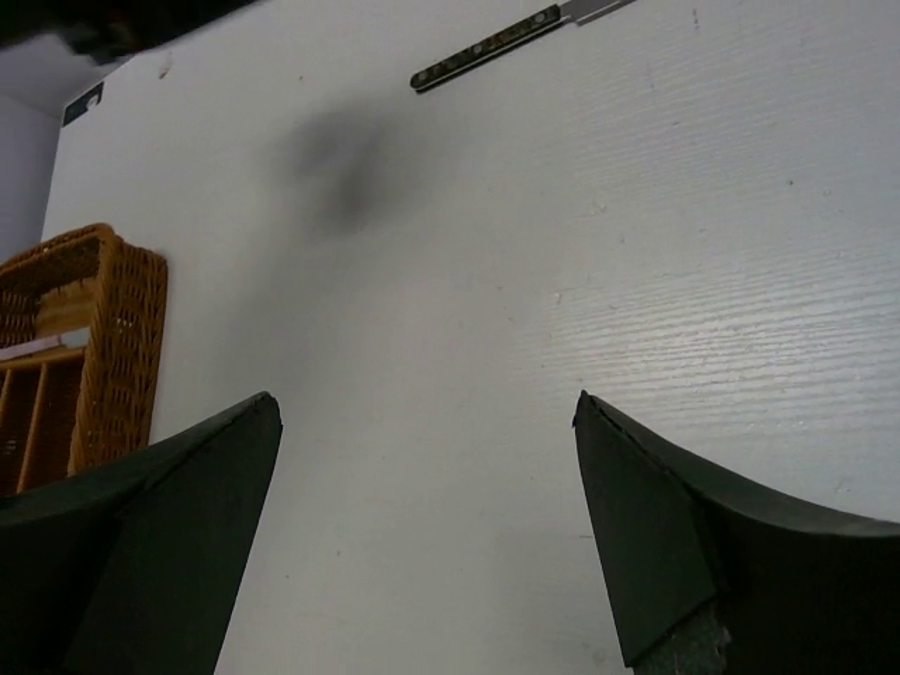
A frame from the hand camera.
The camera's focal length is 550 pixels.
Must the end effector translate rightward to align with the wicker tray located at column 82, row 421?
no
